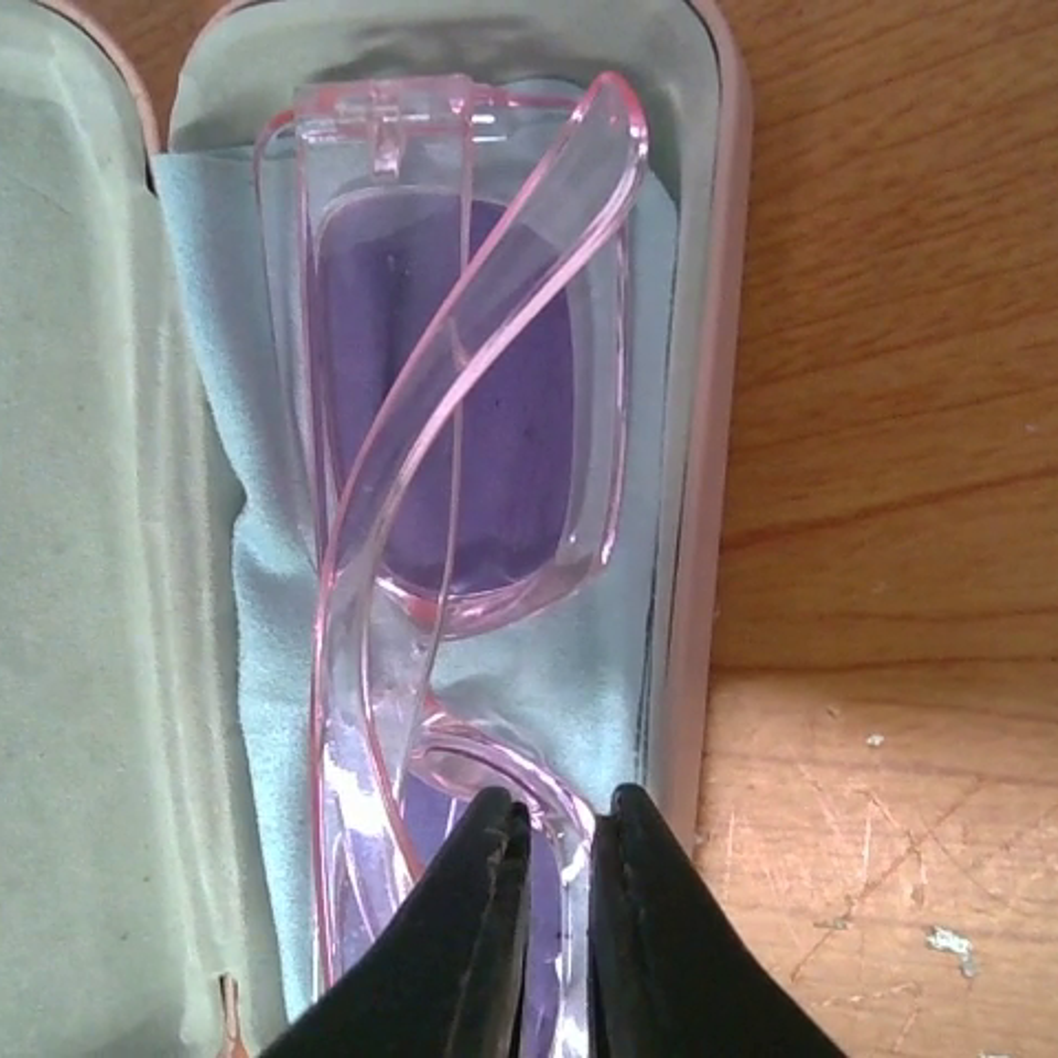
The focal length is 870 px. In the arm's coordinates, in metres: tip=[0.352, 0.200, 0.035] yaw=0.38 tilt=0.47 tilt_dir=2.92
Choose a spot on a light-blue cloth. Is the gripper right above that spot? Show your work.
Light-blue cloth: pixel (265, 640)
Spot straight below the gripper: (627, 733)
Offset right in the image ~ -0.050 m
Offset up in the image ~ 0.010 m
Image right, in the arm's axes = (cos(yaw), sin(yaw)) = (cos(0.38), sin(0.38)) = (0.929, 0.371)
Image up, in the arm's axes = (-sin(yaw), cos(yaw)) = (-0.371, 0.929)
Move = offset right * image right + offset up * image up = -0.050 * (0.929, 0.371) + 0.010 * (-0.371, 0.929) = (-0.050, -0.009) m
Goal = tip + move = (0.352, 0.200) + (-0.050, -0.009) = (0.302, 0.191) m
Distance to move = sqrt((-0.050)**2 + (-0.009)**2) = 0.051 m
Lined up (within 0.02 m)? 0.051 >= 0.02, so no
